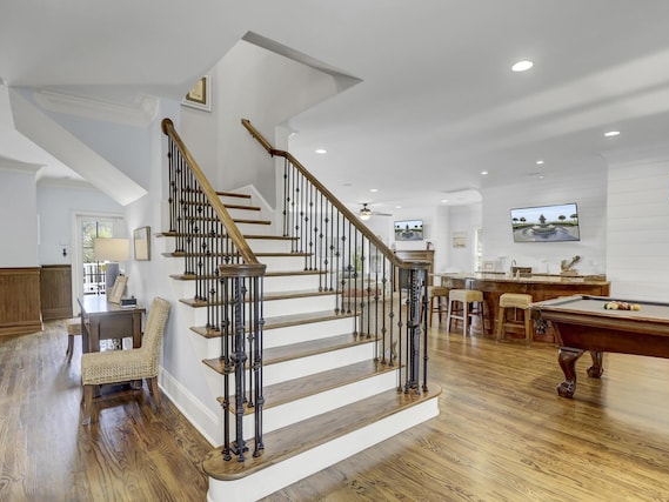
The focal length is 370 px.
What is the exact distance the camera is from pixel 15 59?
2.86 meters

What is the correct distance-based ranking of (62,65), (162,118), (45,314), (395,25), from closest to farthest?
1. (395,25)
2. (62,65)
3. (162,118)
4. (45,314)

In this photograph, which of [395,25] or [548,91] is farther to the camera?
[548,91]

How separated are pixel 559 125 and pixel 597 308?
7.41 feet

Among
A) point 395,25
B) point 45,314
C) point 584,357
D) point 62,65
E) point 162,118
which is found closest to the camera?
point 395,25

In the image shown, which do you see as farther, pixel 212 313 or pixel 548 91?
pixel 548 91

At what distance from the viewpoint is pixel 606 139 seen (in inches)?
194

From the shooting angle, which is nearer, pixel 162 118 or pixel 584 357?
pixel 162 118

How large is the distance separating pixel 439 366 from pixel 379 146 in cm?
311

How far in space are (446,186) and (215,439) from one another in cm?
722

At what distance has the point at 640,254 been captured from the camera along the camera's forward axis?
555cm

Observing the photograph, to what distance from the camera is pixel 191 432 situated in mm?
2800

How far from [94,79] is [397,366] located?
3.63 meters

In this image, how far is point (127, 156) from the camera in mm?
3849

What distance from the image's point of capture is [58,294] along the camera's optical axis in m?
7.41

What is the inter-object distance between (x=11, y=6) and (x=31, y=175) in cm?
519

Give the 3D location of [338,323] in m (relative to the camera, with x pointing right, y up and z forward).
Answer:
(0.03, -0.67, 3.42)

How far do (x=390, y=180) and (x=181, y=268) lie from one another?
5.48 m

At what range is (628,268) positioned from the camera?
5.65 meters

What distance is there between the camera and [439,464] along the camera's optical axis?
238 cm

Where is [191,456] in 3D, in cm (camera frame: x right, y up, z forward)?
(-95, -137, 247)

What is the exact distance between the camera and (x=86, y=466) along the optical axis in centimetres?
236

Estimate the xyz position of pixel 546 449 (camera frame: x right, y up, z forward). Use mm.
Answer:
(1453, -1363, 2535)
